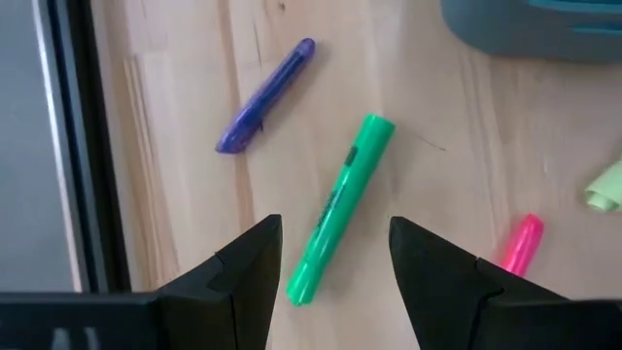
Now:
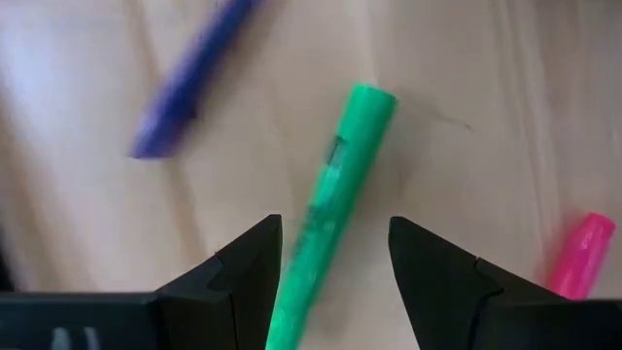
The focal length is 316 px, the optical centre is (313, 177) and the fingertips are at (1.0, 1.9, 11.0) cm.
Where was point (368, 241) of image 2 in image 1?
[371, 220]
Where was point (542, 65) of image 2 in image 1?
[495, 109]
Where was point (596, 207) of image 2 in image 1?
[533, 210]
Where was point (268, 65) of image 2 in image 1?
[311, 99]
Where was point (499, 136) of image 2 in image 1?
[465, 156]
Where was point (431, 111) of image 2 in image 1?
[419, 135]
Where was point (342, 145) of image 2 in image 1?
[357, 152]
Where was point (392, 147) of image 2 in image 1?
[390, 157]
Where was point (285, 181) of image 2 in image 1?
[315, 174]
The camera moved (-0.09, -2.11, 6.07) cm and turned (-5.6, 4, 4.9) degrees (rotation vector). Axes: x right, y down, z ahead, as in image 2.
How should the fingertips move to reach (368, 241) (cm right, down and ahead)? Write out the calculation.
Match in image 1: (371, 220)
Lens distortion: small
With the camera's turn undone = (371, 220) rotated by (5.6, -4, -4.9) degrees = (350, 185)
Parallax in y = 185 - 241 = -56 px
Pixels from centre = 185 - 177 = 8 px
Depth = (focal length * move down - pixels from centre * move ahead) / parallax = (316 * (-2.11) - 8 * 6.07) / (-56) = (-666.76 - 48.56) / (-56) = -715.32 / (-56) = 12.8 cm
Right of the camera = (x - centre x) * depth / focal length = (368 - 313) * 12.8 / 316 = 2.2 cm
Down from the camera = (y - centre y) * depth / focal length = (241 - 177) * 12.8 / 316 = 2.6 cm
From the fingertips = (right, down, depth) - fingertips = (2.2, 2.6, 12.8) - (1.0, 1.9, 11.0) = (1.2, 0.7, 1.8) cm
Between the fingers? no
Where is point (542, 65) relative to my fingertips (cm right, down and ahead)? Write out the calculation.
Match in image 1: (495, 109)
Lens distortion: small
With the camera's turn undone = (495, 109) rotated by (5.6, -4, -4.9) degrees = (464, 65)
Parallax in x = 464 - 542 = -78 px
Pixels from centre = 464 - 313 = 151 px
Depth = (focal length * move right - pixels from centre * move ahead) / parallax = (316 * (-0.09) - 151 * 6.07) / (-78) = (-28.44 - 916.57) / (-78) = -945.01 / (-78) = 12.1 cm
Right of the camera ≈ 8.9 cm
Down from the camera ≈ -4.4 cm
From the fingertips = (right, down, depth) - fingertips = (8.9, -4.4, 12.1) - (1.0, 1.9, 11.0) = (7.9, -6.3, 1.1) cm
Between the fingers? no
